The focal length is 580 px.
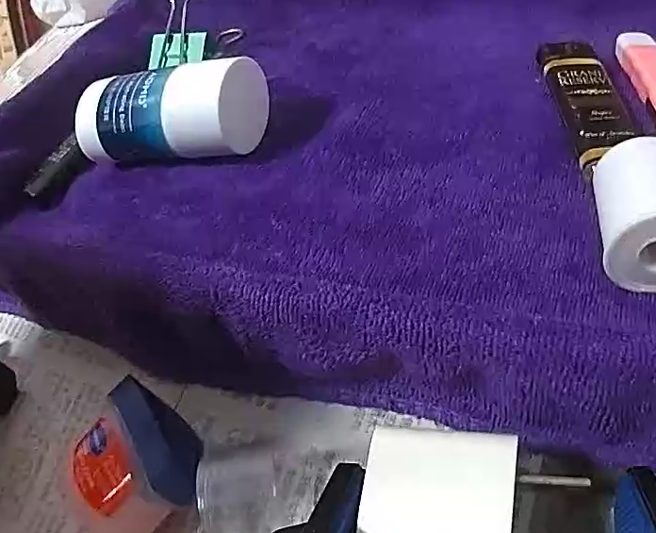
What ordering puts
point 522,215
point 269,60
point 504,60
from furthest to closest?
1. point 269,60
2. point 504,60
3. point 522,215

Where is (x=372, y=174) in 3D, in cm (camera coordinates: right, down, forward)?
(1.4, -3.0, 18.9)

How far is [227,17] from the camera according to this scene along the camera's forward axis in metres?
0.30

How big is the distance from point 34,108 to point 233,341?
203 mm

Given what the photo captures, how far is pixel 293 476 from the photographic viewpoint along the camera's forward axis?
5.28 inches

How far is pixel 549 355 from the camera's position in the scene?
96 millimetres

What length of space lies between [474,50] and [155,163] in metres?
0.14

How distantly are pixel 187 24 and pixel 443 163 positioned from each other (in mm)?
201

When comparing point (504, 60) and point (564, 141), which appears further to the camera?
point (504, 60)

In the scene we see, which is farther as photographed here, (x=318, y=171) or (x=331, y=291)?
(x=318, y=171)

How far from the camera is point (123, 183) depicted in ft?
0.76

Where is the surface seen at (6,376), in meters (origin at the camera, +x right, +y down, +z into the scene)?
(-0.114, 0.033, 0.176)

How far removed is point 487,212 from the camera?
0.17 metres

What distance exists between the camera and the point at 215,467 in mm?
135

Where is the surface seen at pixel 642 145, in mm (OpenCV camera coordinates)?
(78, -33, 131)

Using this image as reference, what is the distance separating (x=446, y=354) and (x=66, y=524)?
12.0 cm

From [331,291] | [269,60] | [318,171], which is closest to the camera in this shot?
[331,291]

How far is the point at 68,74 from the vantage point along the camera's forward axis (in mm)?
272

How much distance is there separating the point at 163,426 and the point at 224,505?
2.4cm

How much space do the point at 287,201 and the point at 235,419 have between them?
0.245 ft

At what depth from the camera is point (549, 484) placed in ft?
0.37

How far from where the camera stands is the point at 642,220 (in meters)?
0.12

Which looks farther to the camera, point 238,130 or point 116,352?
point 238,130
